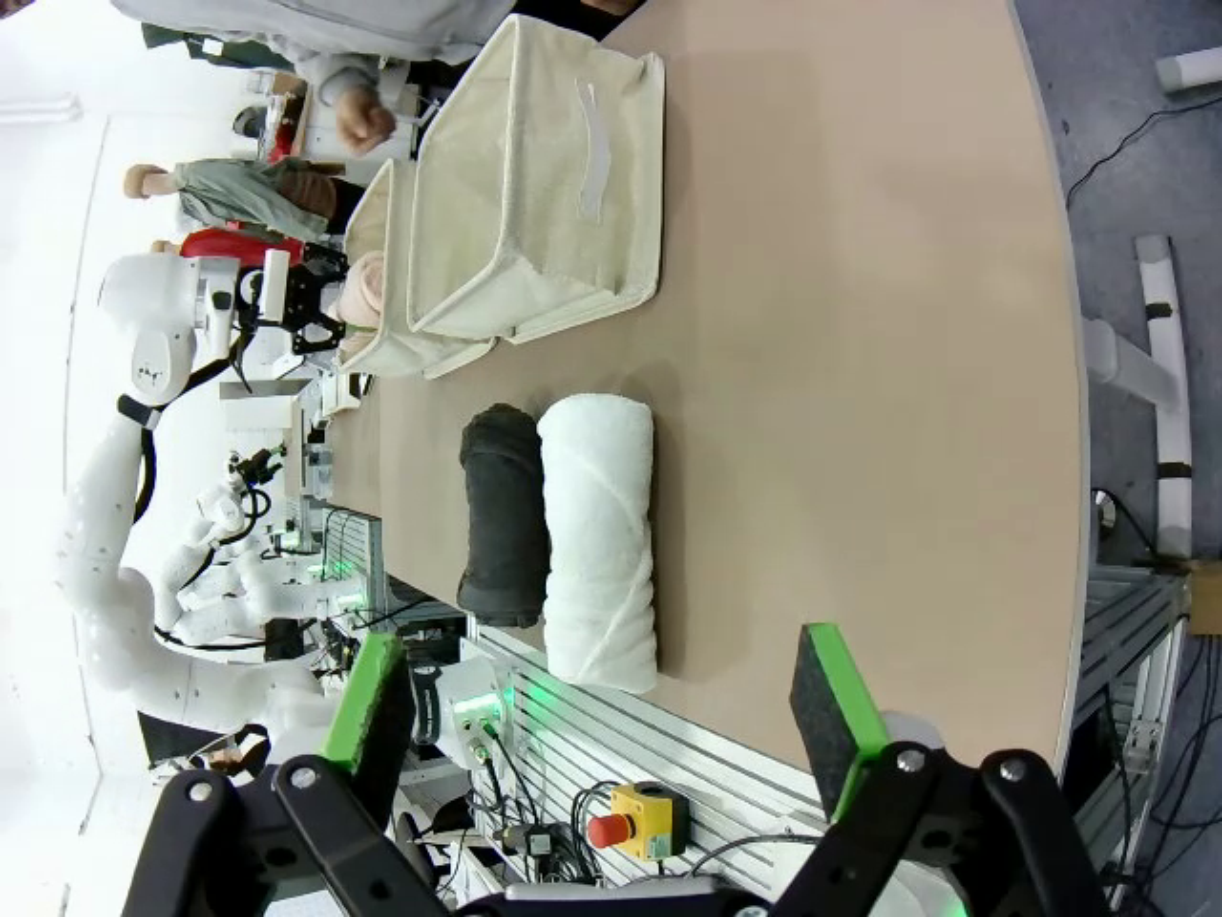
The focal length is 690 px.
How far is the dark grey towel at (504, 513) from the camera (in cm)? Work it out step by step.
Physical size ≈ 20.8 cm
Endpoints: (503, 625), (506, 406)
Apparent size = sqrt((506 - 503)^2 + (625 - 406)^2) = 219 px
Distance = focal length * physical size / apparent size = 690 * 20.8 / 219 = 65.5 cm
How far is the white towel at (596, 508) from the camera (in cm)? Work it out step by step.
Physical size ≈ 20.6 cm
Endpoints: (595, 394), (600, 684)
Apparent size = sqrt((600 - 595)^2 + (684 - 394)^2) = 290 px
Distance = focal length * physical size / apparent size = 690 * 20.6 / 290 = 49.0 cm
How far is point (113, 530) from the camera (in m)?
0.743
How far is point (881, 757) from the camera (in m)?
0.103
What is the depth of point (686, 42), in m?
0.477
